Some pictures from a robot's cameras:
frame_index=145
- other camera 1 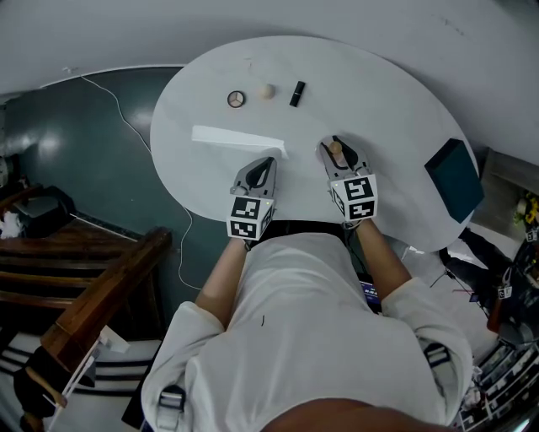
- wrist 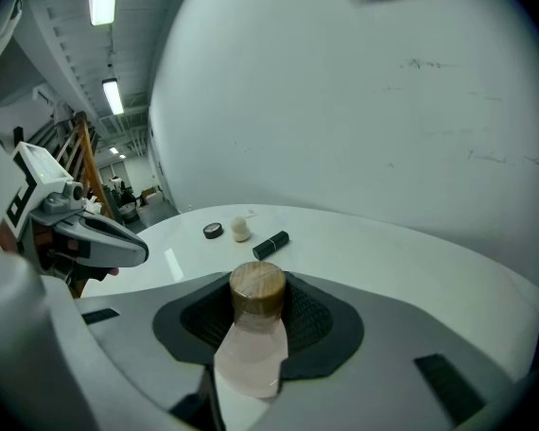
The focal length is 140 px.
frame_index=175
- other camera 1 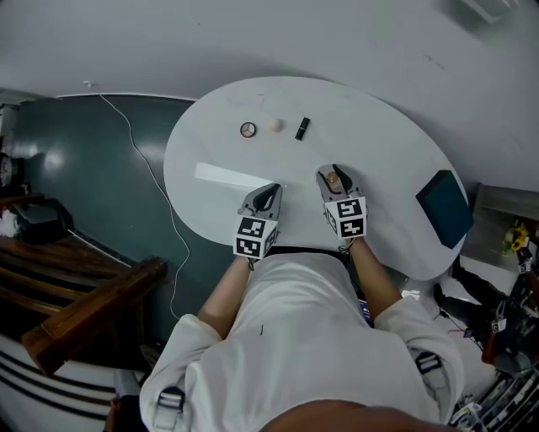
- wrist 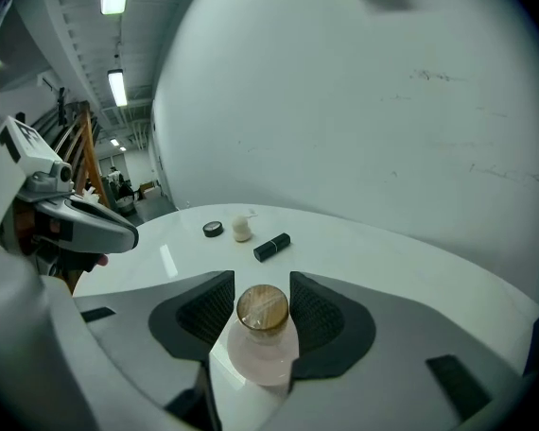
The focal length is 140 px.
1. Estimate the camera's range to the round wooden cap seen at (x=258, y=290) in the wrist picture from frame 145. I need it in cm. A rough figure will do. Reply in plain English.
The distance between the camera and the round wooden cap seen at (x=258, y=290) in the wrist picture from frame 145 comes out to 8 cm.
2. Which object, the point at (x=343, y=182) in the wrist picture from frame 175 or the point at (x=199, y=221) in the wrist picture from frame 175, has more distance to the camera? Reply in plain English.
Out of the point at (x=343, y=182) in the wrist picture from frame 175 and the point at (x=199, y=221) in the wrist picture from frame 175, the one further from the camera is the point at (x=199, y=221) in the wrist picture from frame 175.
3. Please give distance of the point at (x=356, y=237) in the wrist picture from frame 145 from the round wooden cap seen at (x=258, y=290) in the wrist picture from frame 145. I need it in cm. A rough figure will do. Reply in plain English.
The vector from the point at (x=356, y=237) in the wrist picture from frame 145 to the round wooden cap seen at (x=258, y=290) in the wrist picture from frame 145 has a length of 24 cm.
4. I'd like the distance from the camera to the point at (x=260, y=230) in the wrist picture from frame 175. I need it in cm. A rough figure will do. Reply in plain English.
The point at (x=260, y=230) in the wrist picture from frame 175 is at a depth of 33 cm.
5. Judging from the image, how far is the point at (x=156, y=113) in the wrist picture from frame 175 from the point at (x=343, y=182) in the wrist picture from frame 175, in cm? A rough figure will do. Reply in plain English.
The point at (x=156, y=113) in the wrist picture from frame 175 and the point at (x=343, y=182) in the wrist picture from frame 175 are 297 cm apart.
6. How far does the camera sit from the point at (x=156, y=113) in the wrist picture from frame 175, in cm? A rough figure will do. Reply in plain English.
The point at (x=156, y=113) in the wrist picture from frame 175 sits 166 cm from the camera.
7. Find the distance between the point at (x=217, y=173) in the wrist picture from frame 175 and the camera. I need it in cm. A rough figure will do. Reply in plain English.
The point at (x=217, y=173) in the wrist picture from frame 175 appears at a camera distance of 74 cm.
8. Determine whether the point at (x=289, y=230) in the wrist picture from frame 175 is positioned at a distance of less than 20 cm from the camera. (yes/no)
no
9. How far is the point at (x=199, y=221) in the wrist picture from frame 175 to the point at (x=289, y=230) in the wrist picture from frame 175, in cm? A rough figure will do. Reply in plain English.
Between the point at (x=199, y=221) in the wrist picture from frame 175 and the point at (x=289, y=230) in the wrist picture from frame 175, the distance is 27 cm.
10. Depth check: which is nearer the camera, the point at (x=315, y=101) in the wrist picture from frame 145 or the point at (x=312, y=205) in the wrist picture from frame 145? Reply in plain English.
Weighing the point at (x=315, y=101) in the wrist picture from frame 145 against the point at (x=312, y=205) in the wrist picture from frame 145 for camera distance, the nearer is the point at (x=315, y=101) in the wrist picture from frame 145.
